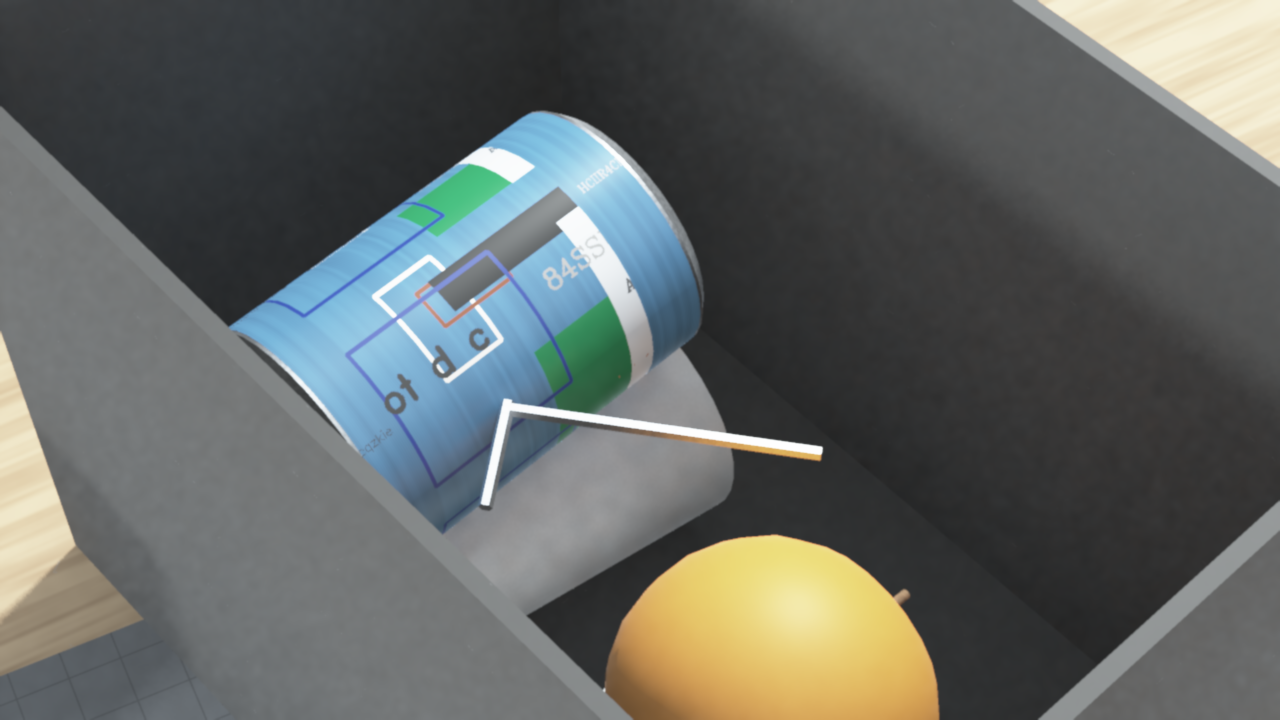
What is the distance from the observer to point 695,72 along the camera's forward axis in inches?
26.37

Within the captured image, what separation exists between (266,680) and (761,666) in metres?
0.164

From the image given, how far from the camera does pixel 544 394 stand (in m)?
0.580

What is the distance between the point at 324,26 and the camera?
25.08 inches

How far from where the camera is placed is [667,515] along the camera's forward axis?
664 mm

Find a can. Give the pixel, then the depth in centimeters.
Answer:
(487, 310), 57.1 centimeters

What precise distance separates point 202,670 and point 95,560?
55 mm

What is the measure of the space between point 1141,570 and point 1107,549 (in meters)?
0.012

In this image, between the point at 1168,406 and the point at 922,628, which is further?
the point at 922,628

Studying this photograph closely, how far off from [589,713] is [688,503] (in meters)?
0.237

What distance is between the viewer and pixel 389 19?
655 millimetres

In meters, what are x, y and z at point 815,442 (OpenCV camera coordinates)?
(0.055, 0.026, 0.732)

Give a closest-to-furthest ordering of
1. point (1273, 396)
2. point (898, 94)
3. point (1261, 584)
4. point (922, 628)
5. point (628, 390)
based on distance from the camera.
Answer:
point (1261, 584) → point (1273, 396) → point (898, 94) → point (628, 390) → point (922, 628)

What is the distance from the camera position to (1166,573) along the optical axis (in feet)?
2.063

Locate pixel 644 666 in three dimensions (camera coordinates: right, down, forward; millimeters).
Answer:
(1, 69, 528)

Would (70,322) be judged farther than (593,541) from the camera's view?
No

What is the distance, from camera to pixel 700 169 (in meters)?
0.699

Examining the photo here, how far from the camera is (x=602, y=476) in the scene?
0.643 metres
